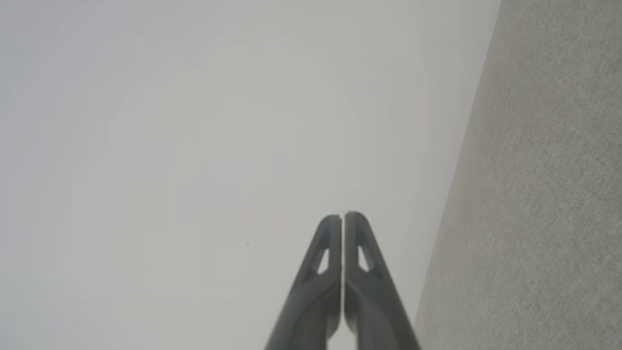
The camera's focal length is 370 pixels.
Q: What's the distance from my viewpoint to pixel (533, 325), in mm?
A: 233
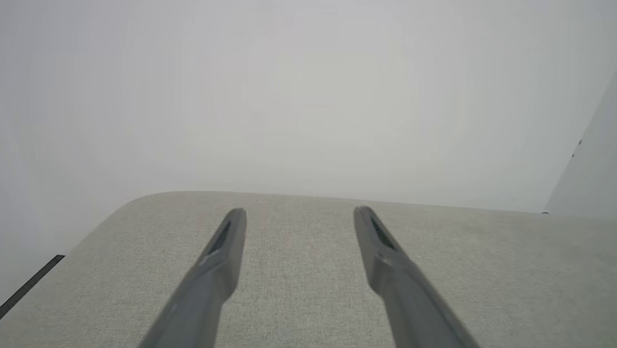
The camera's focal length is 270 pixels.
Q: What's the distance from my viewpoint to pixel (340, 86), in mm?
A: 570
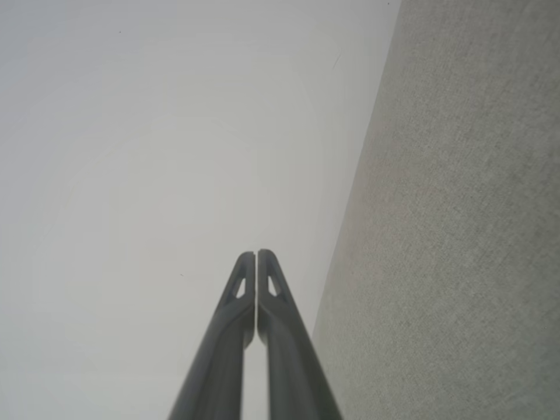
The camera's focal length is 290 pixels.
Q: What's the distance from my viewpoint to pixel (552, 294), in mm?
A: 135
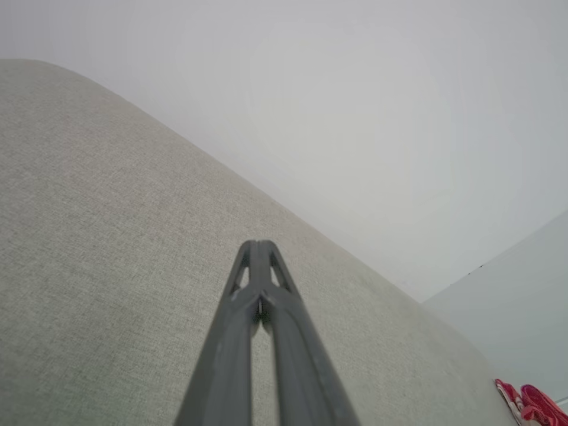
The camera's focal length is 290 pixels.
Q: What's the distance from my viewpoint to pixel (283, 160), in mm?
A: 623
